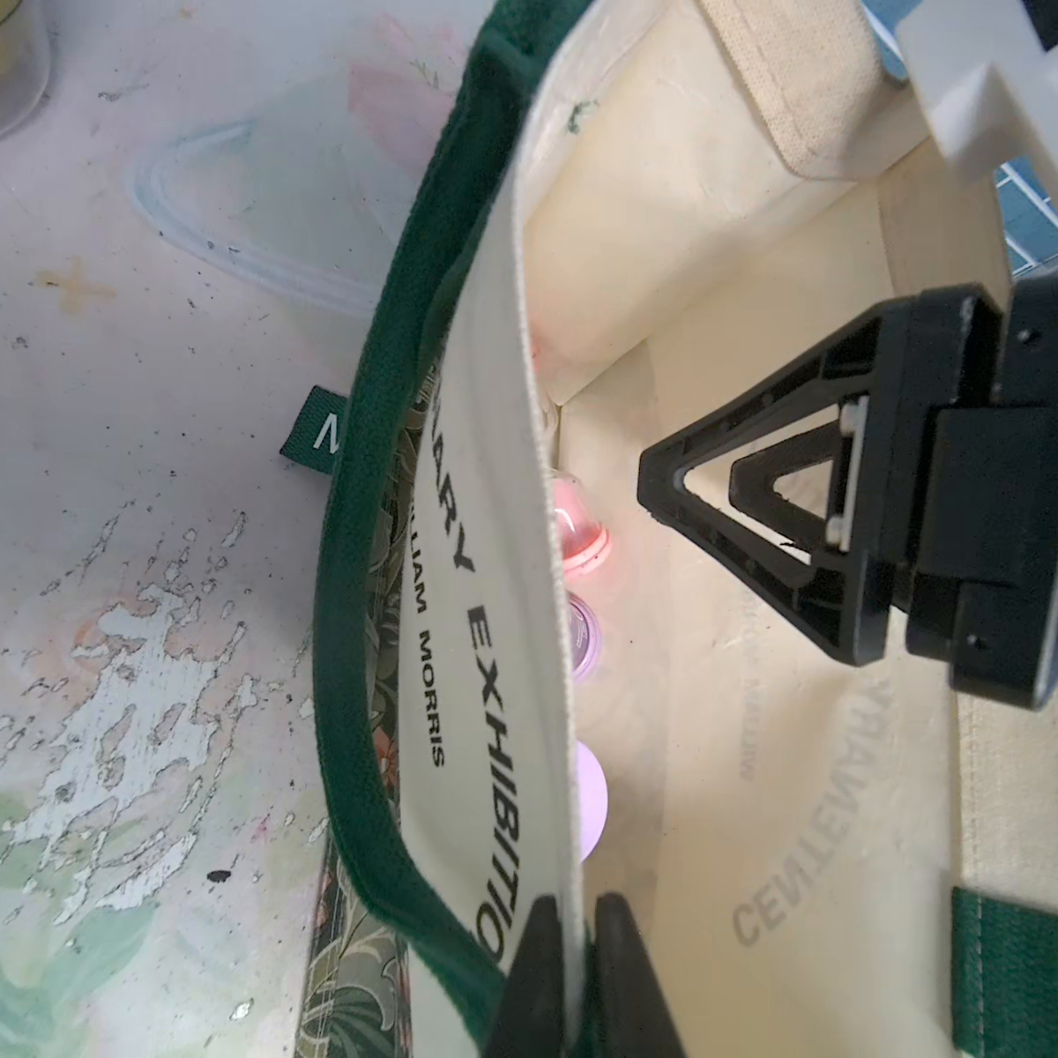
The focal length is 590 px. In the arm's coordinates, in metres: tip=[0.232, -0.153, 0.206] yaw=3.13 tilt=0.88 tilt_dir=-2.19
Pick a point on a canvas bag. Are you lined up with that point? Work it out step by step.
Canvas bag: at (689, 189)
Spot straight below the gripper: (325, 761)
Offset right in the image ≈ 0.055 m
Offset up in the image ≈ 0.168 m
Image right, in the arm's axes = (cos(yaw), sin(yaw)) = (cos(3.13), sin(3.13)) = (-1.000, 0.012)
Image up, in the arm's axes = (-sin(yaw), cos(yaw)) = (-0.012, -1.000)
Move = offset right × image right + offset up × image up = 0.055 × (-1.000, 0.012) + 0.168 × (-0.012, -1.000) = (-0.057, -0.167) m
Goal = tip + move = (0.232, -0.153) + (-0.057, -0.167) = (0.175, -0.320) m
Distance to move = √((-0.057)² + (-0.167)²) = 0.176 m
Lined up (within 0.02 m)? 0.176 ≥ 0.02, so no
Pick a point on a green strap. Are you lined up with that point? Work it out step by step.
Green strap: at (1031, 960)
Spot straight below the gripper: (325, 761)
Offset right in the image ≈ 0.142 m
Offset up in the image ≈ -0.040 m
Image right, in the arm's axes = (cos(yaw), sin(yaw)) = (cos(3.13), sin(3.13)) = (-1.000, 0.012)
Image up, in the arm's axes = (-sin(yaw), cos(yaw)) = (-0.012, -1.000)
Move = offset right × image right + offset up × image up = 0.142 × (-1.000, 0.012) + (-0.040) × (-0.012, -1.000) = (-0.142, 0.042) m
Goal = tip + move = (0.232, -0.153) + (-0.142, 0.042) = (0.090, -0.111) m
Distance to move = √((-0.142)² + 0.042²) = 0.148 m
Lined up (within 0.02 m)? 0.148 ≥ 0.02, so no
